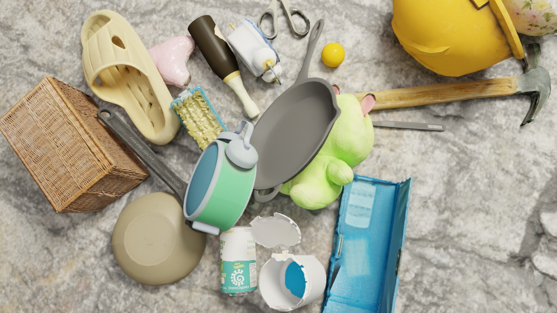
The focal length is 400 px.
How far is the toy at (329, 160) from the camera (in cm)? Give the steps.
Edges: (371, 93), (303, 208)
True size ≈ 20.4 cm
Size in pixels = √((371 − 303)² + (208 − 93)²) = 134 px
Distance from the camera = focal length × true size / size in pixels = 400 × 20.4 / 134 = 60.9 cm
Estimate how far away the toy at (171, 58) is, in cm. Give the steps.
Edges: (181, 35), (181, 88)
True size ≈ 8.9 cm
Size in pixels = 88 − 35 = 53 px
Distance from the camera = focal length × true size / size in pixels = 400 × 8.9 / 53 = 67.2 cm
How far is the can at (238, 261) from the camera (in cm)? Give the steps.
Edges: (237, 226), (239, 295)
True size ≈ 10.7 cm
Size in pixels = √((239 − 237)² + (295 − 226)²) = 69 px
Distance from the camera = focal length × true size / size in pixels = 400 × 10.7 / 69 = 62.0 cm
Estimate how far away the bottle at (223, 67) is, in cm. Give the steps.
Edges: (196, 19), (256, 117)
True size ≈ 19.4 cm
Size in pixels = √((256 − 196)² + (117 − 19)²) = 115 px
Distance from the camera = focal length × true size / size in pixels = 400 × 19.4 / 115 = 67.5 cm
